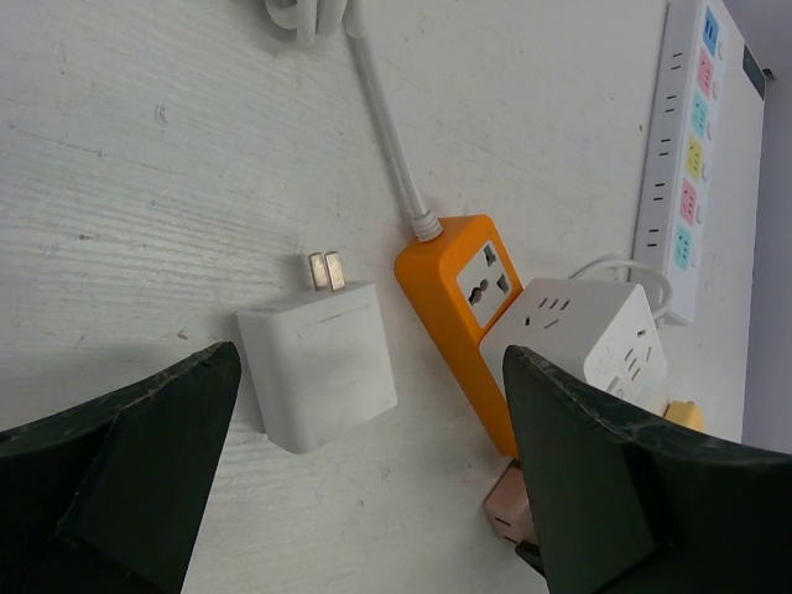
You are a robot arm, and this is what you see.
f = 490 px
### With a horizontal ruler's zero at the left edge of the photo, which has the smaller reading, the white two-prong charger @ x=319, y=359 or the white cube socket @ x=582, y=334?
the white two-prong charger

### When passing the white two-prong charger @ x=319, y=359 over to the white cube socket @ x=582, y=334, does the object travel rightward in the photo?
yes

